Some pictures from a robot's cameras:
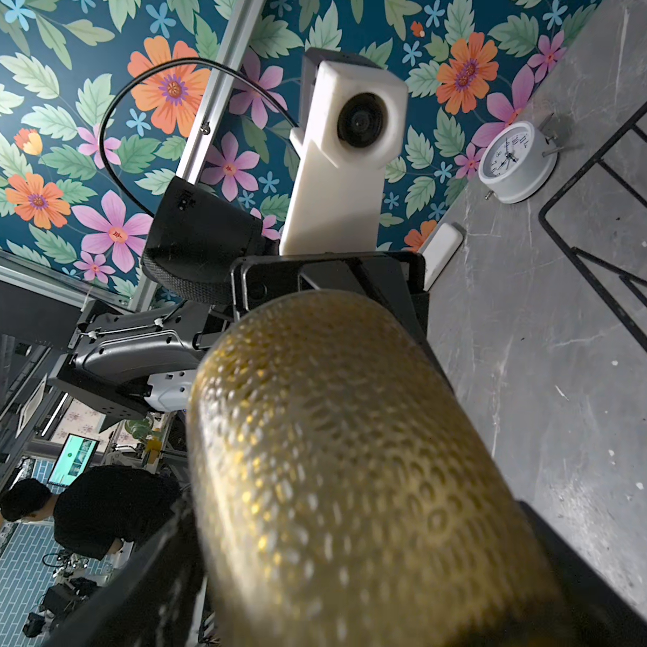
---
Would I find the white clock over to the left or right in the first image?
right
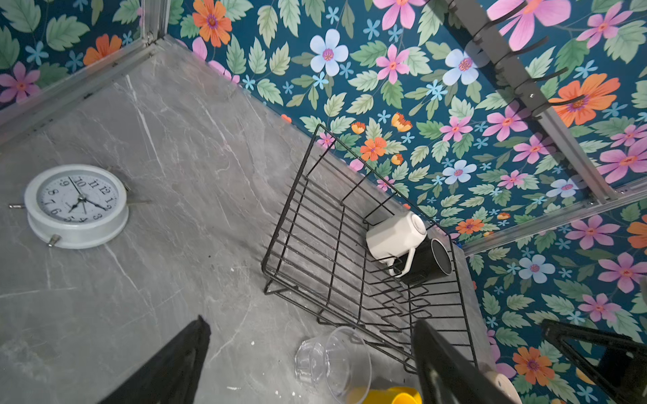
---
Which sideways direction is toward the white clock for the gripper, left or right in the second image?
left
